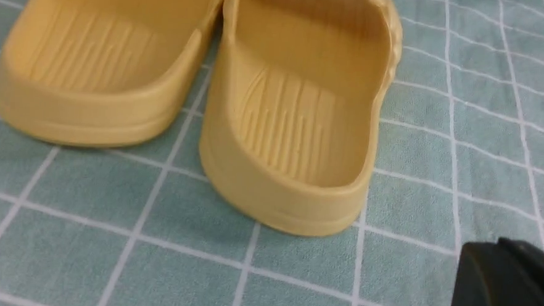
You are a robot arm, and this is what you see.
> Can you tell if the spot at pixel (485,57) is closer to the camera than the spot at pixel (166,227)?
Nope.
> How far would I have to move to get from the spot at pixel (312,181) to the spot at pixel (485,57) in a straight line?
0.208 meters.
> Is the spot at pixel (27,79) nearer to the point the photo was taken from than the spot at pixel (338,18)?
Yep.
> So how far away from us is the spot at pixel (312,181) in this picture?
0.254 meters.
